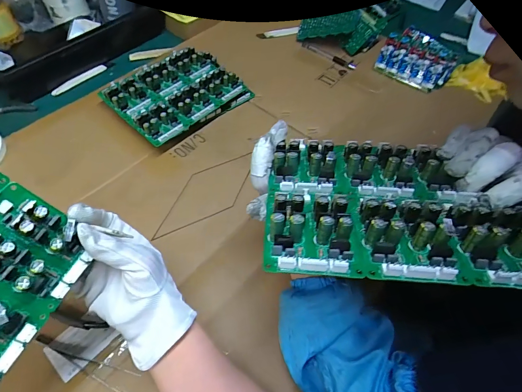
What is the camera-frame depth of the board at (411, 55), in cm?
63.4
